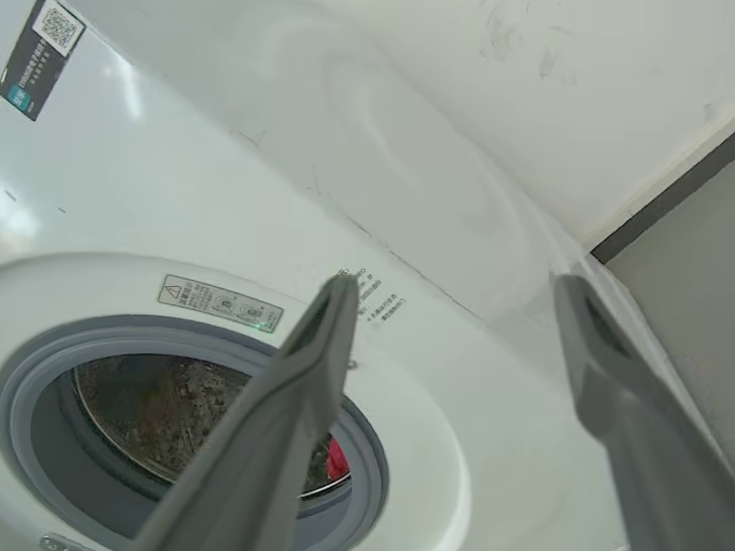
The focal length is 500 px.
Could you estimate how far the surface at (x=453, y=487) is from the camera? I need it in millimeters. 446 millimeters
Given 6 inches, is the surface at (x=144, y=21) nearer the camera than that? no
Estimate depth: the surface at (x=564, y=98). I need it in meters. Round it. 0.80 meters
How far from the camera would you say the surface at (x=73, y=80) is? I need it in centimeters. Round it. 29 centimeters
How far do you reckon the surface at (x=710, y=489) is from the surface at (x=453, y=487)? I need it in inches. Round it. 17 inches
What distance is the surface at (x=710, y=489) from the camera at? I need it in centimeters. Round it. 6 centimeters
